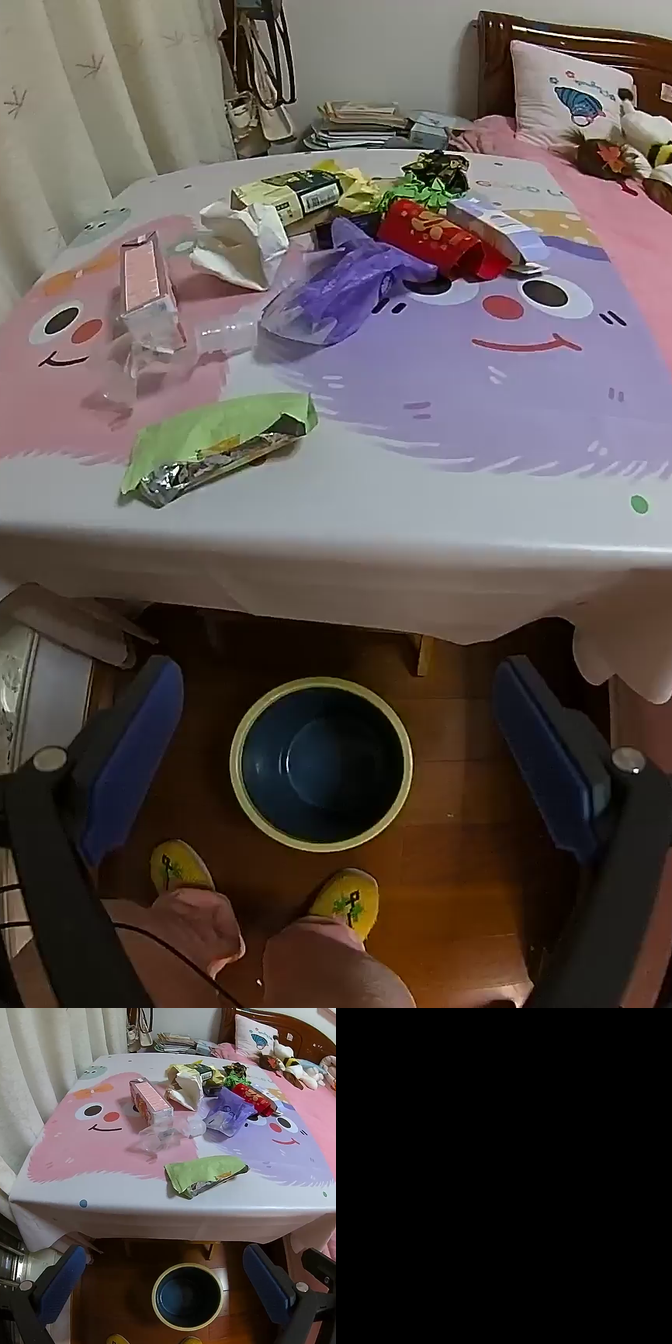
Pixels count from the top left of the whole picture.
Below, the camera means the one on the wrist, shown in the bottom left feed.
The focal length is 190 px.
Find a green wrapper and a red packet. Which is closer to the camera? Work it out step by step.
Green wrapper: pixel (204, 1172), depth ≈ 25.5 cm
Red packet: pixel (252, 1098), depth ≈ 35.8 cm
Compare the depths: 25.5 < 35.8
Closer: green wrapper
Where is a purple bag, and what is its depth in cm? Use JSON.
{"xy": [228, 1110], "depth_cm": 32.9}
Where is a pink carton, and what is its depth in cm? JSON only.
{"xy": [150, 1100], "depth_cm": 30.7}
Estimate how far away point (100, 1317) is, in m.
0.692
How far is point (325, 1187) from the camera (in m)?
0.283
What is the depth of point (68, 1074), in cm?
42.5
